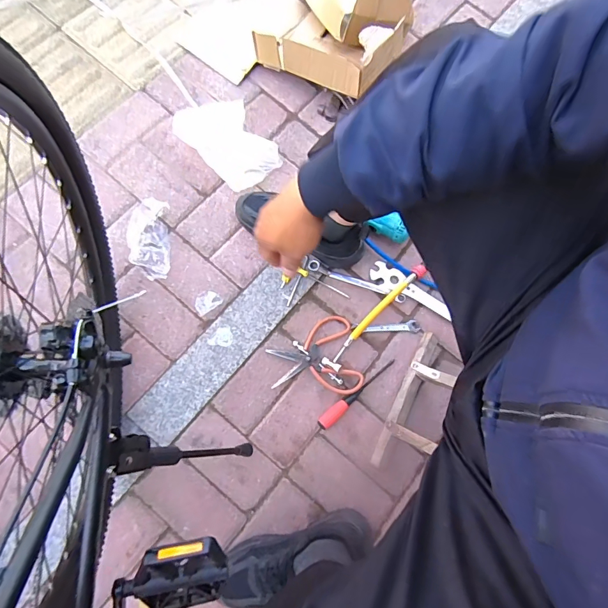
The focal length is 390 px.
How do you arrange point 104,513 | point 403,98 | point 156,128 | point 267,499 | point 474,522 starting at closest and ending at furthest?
point 403,98, point 474,522, point 104,513, point 267,499, point 156,128

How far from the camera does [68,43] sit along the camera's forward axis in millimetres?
855

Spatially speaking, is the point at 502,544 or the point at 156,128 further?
the point at 156,128

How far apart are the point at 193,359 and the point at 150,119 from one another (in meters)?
0.53

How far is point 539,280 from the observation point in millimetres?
416

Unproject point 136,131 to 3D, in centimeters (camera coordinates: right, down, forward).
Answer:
(-35.9, -37.0, 84.3)

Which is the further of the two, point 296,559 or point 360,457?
point 360,457

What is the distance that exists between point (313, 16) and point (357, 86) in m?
0.28

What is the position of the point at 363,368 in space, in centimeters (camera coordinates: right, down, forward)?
(12.3, 13.2, 80.9)

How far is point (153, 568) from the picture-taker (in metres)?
0.44

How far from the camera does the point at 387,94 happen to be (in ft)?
1.11

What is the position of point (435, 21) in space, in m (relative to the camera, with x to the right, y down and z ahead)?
(0.340, -0.733, 1.020)

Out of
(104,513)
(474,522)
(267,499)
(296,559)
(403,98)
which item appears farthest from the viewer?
(267,499)

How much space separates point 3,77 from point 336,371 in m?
0.64

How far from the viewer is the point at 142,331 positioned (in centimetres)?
76.0

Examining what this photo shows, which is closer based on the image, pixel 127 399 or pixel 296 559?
pixel 296 559

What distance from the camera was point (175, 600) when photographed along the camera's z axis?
1.566 feet

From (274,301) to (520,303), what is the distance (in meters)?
0.49

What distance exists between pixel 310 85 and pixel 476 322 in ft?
2.33

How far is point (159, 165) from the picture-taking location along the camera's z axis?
2.733 ft

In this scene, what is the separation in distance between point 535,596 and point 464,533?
0.219ft

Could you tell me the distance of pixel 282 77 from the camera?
90.4 centimetres

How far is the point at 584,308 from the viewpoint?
24.2cm
